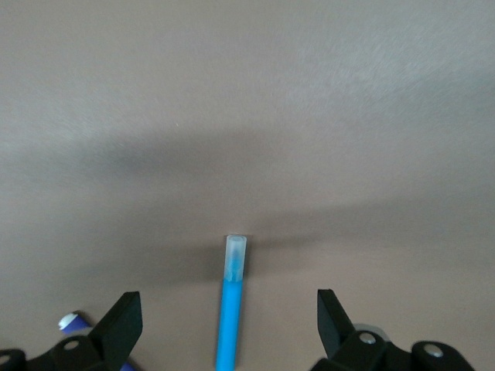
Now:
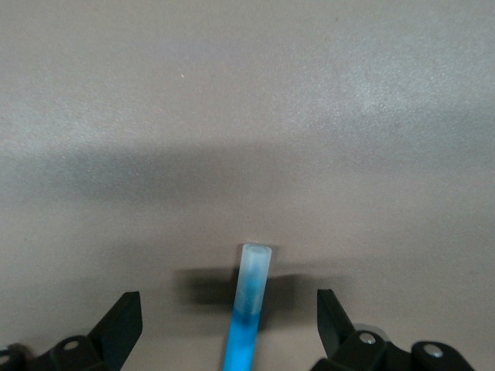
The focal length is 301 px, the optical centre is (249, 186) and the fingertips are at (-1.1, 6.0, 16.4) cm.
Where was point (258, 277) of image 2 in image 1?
[239, 256]
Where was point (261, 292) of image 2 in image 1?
[241, 267]
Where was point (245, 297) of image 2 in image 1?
[230, 271]
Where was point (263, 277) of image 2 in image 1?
[242, 256]
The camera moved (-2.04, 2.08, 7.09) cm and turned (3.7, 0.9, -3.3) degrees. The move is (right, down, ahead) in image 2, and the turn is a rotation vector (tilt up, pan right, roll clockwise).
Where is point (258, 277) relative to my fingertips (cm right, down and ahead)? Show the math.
In image 1: (239, 256)
Lens distortion: small
With the camera's turn undone = (239, 256) rotated by (-3.7, -0.9, 3.3) degrees = (229, 276)
Shift in x = 229 - 258 = -29 px
Pixels from centre = 229 - 249 = -20 px
Depth = (focal length * move right - pixels from centre * move ahead) / shift = (301 * (-2.04) - (-20) * 7.09) / (-29) = (-614.04 - (-141.8)) / (-29) = -472.24 / (-29) = 16.3 cm
Right of the camera = (x - centre x) * depth / focal length = (258 - 249) * 16.3 / 301 = 0.5 cm
Down from the camera = (y - centre y) * depth / focal length = (277 - 186) * 16.3 / 301 = 4.9 cm
Offset = (right, down, depth) - fingertips = (0.5, 4.9, 16.3) - (-1.1, 6.0, 16.4) = (1.6, -1.1, -0.1) cm
Would closing now pinch that exact spot? maybe
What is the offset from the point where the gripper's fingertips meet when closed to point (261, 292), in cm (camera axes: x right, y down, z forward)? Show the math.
In image 1: (241, 267)
Lens distortion: small
With the camera's turn undone = (241, 267) rotated by (-3.7, -0.9, 3.3) degrees = (231, 288)
Shift in x = 231 - 261 = -30 px
Pixels from centre = 231 - 249 = -18 px
Depth = (focal length * move right - pixels from centre * move ahead) / shift = (301 * (-2.04) - (-18) * 7.09) / (-30) = (-614.04 - (-127.62)) / (-30) = -486.42 / (-30) = 16.2 cm
Right of the camera = (x - centre x) * depth / focal length = (261 - 249) * 16.2 / 301 = 0.6 cm
Down from the camera = (y - centre y) * depth / focal length = (292 - 186) * 16.2 / 301 = 5.7 cm
Offset = (right, down, depth) - fingertips = (0.6, 5.7, 16.2) - (-1.1, 6.0, 16.4) = (1.7, -0.3, -0.2) cm
Would closing now pinch that exact spot? yes
